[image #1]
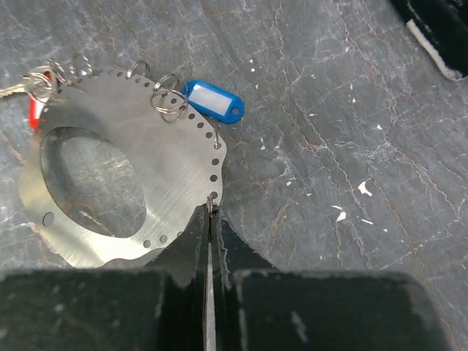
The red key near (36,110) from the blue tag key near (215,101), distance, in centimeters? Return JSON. {"result_cm": 13.7}
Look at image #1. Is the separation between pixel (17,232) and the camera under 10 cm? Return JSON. {"result": false}
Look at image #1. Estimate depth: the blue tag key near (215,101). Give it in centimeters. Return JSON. {"result_cm": 23.2}
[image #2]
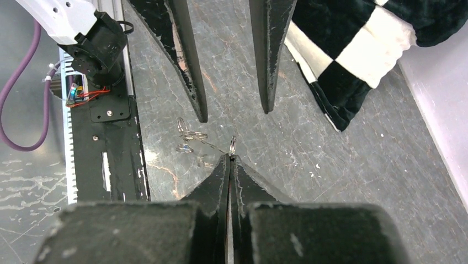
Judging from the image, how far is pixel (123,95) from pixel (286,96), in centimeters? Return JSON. {"result_cm": 35.1}
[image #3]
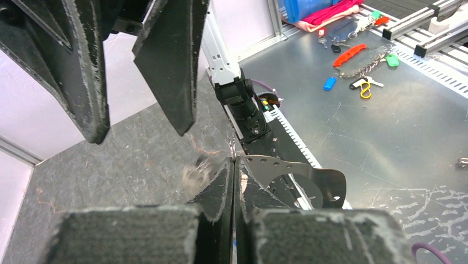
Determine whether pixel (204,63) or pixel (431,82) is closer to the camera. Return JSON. {"result": "pixel (431,82)"}
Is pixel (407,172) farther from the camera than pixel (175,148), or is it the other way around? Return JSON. {"result": "pixel (175,148)"}
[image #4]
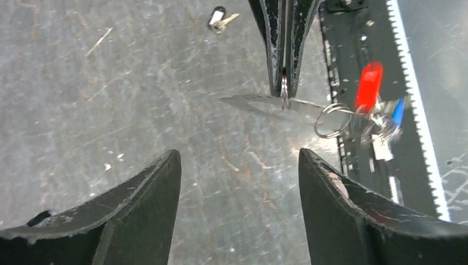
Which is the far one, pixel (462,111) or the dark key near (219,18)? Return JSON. {"result": "dark key near (219,18)"}
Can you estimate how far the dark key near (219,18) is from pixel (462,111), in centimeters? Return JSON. {"result_cm": 40.9}
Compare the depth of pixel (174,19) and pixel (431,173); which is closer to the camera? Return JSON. {"result": "pixel (431,173)"}
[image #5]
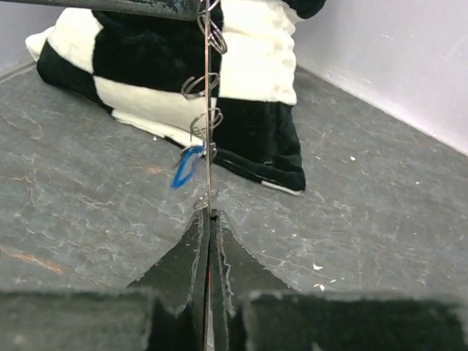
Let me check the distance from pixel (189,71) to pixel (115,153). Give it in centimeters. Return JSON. {"result_cm": 14.3}
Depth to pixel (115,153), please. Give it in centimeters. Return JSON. {"result_cm": 51.2}
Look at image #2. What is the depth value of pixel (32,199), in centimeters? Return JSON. {"result_cm": 39.0}
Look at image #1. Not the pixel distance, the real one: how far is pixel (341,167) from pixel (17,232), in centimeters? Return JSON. {"result_cm": 24.0}
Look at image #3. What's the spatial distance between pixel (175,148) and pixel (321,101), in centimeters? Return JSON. {"result_cm": 42.0}
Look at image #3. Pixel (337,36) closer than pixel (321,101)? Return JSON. {"result": false}
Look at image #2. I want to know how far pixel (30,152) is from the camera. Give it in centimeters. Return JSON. {"result_cm": 41.0}
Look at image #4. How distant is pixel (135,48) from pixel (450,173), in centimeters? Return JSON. {"result_cm": 52.8}
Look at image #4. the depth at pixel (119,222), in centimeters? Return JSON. {"result_cm": 7.7}
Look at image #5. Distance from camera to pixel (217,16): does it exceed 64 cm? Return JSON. {"result": false}
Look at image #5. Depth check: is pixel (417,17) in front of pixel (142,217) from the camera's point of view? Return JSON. {"result": false}
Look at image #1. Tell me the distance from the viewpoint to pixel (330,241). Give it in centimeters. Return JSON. {"result_cm": 21.9}
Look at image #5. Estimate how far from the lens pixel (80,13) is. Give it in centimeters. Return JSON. {"result_cm": 47.3}
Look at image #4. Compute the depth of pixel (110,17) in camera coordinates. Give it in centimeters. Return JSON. {"result_cm": 59.4}
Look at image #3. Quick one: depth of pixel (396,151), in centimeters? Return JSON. {"result_cm": 47.3}
